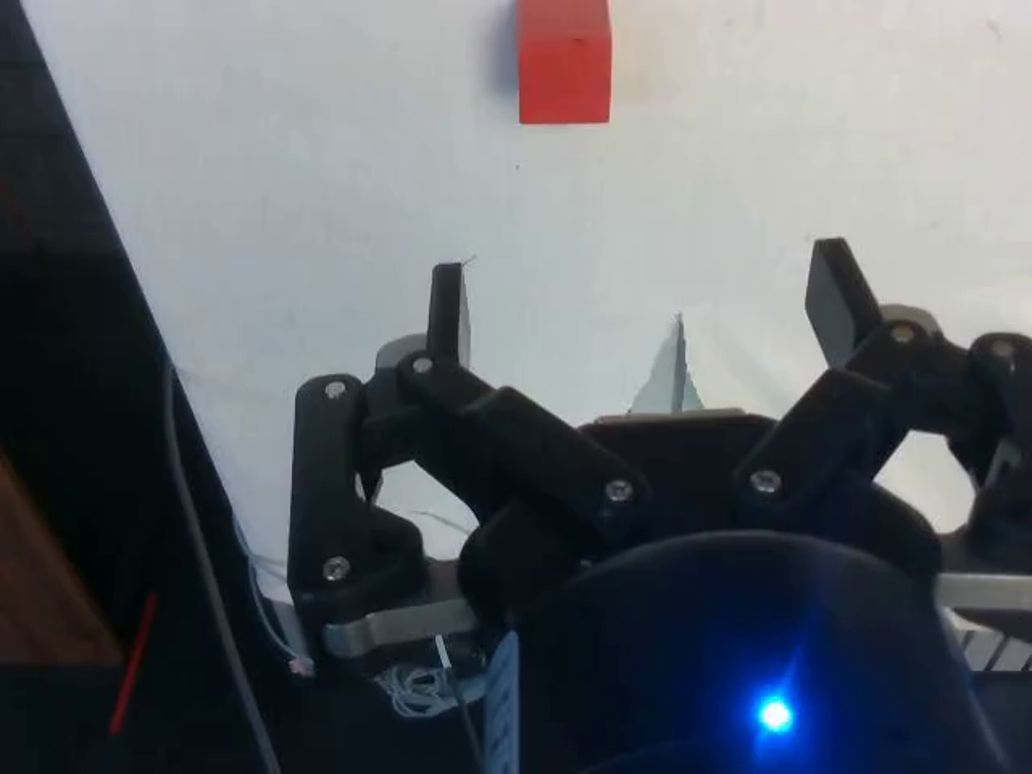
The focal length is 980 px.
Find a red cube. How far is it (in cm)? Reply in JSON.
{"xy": [565, 60], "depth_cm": 50.3}
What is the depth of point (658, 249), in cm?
65.2
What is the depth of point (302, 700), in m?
1.19
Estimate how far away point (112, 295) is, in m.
1.56
